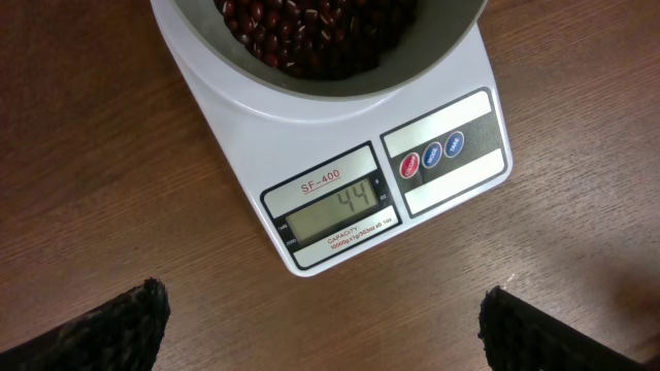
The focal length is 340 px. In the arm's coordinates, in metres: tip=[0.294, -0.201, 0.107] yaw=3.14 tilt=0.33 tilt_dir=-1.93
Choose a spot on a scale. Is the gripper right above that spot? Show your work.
Scale: at (354, 168)
Spot straight below the gripper: (308, 220)
Offset right in the image ~ 0.025 m
Offset up in the image ~ 0.030 m
Image right, in the arm's axes = (cos(yaw), sin(yaw)) = (cos(3.14), sin(3.14)) = (-1.000, 0.002)
Image up, in the arm's axes = (-sin(yaw), cos(yaw)) = (-0.002, -1.000)
Move = offset right * image right + offset up * image up = 0.025 * (-1.000, 0.002) + 0.030 * (-0.002, -1.000) = (-0.025, -0.030) m
New position = tip + move = (0.294, -0.201) + (-0.025, -0.030) = (0.269, -0.231) m
Length of the move = sqrt((-0.025)**2 + (-0.030)**2) = 0.039 m
Lined up (within 0.02 m)? 0.039 >= 0.02, so no
